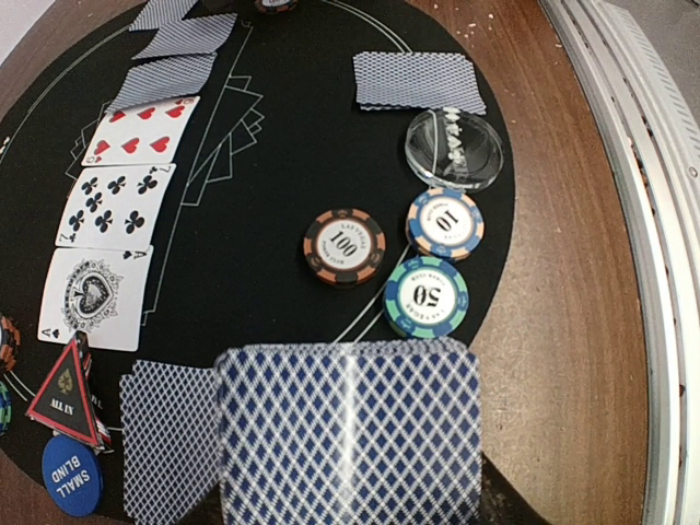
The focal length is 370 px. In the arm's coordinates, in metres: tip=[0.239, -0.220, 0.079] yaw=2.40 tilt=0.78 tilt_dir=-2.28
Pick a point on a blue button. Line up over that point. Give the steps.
Blue button: at (71, 469)
Where the gripper would land: (363, 464)
Gap right in the picture ≈ -0.164 m
Gap up in the picture ≈ -0.037 m
Picture right, in the arm's axes = (cos(yaw), sin(yaw)) = (cos(2.40), sin(2.40)) = (-0.737, 0.675)
Picture up, in the arm's axes = (-sin(yaw), cos(yaw)) = (-0.675, -0.737)
Move = gap right × picture right + gap up × picture up = -0.164 × (-0.737, 0.675) + (-0.037) × (-0.675, -0.737) = (0.146, -0.083) m
New position = tip + move = (0.239, -0.220) + (0.146, -0.083) = (0.385, -0.303) m
Length of the move = √(0.146² + (-0.083)²) = 0.168 m
Already lined up (within 0.02 m)? 0.168 ≥ 0.02, so no
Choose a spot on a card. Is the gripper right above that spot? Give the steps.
Card: at (93, 289)
Where the gripper would land: (363, 464)
Gap right in the picture ≈ -0.161 m
Gap up in the picture ≈ 0.069 m
Picture right, in the arm's axes = (cos(yaw), sin(yaw)) = (cos(2.40), sin(2.40)) = (-0.737, 0.675)
Picture up, in the arm's axes = (-sin(yaw), cos(yaw)) = (-0.675, -0.737)
Move = gap right × picture right + gap up × picture up = -0.161 × (-0.737, 0.675) + 0.069 × (-0.675, -0.737) = (0.072, -0.160) m
New position = tip + move = (0.239, -0.220) + (0.072, -0.160) = (0.311, -0.380) m
Length of the move = √(0.072² + (-0.160)²) = 0.175 m
Lined up (within 0.02 m)? 0.175 ≥ 0.02, so no
